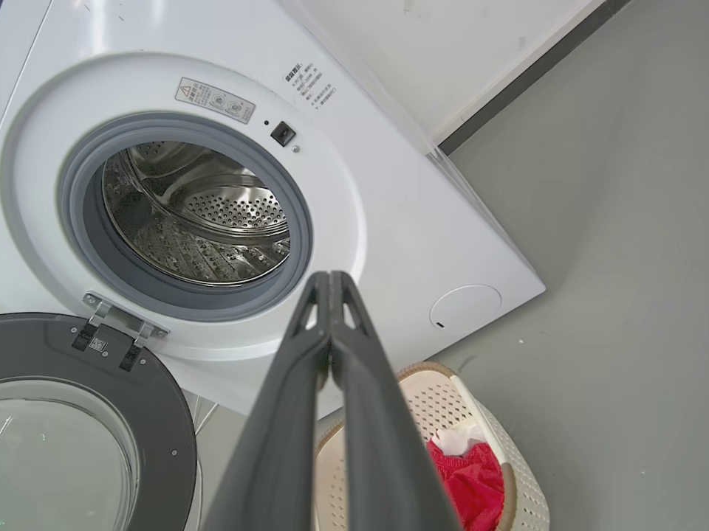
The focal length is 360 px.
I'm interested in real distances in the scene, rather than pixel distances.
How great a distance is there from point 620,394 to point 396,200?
0.375 metres

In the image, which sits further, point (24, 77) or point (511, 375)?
point (511, 375)

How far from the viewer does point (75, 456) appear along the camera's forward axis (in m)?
0.464

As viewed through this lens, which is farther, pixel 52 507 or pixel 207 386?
pixel 207 386

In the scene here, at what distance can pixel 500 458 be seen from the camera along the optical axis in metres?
0.380

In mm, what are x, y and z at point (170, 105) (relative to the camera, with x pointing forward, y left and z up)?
(385, 203, 177)

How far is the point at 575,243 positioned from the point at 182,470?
2.432ft

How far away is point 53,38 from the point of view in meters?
0.320

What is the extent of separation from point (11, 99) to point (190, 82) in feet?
0.639

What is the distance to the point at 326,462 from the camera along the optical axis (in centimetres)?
57.1

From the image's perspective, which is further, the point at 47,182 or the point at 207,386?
the point at 207,386

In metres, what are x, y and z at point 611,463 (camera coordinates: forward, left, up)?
(0.450, -0.303, -0.235)

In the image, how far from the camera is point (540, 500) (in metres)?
0.422

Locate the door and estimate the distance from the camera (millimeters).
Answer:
(9,427), 423 millimeters

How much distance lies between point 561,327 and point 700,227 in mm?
224

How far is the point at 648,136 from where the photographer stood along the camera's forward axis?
650 millimetres

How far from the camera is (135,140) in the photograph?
398 mm

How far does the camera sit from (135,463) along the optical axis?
507 millimetres
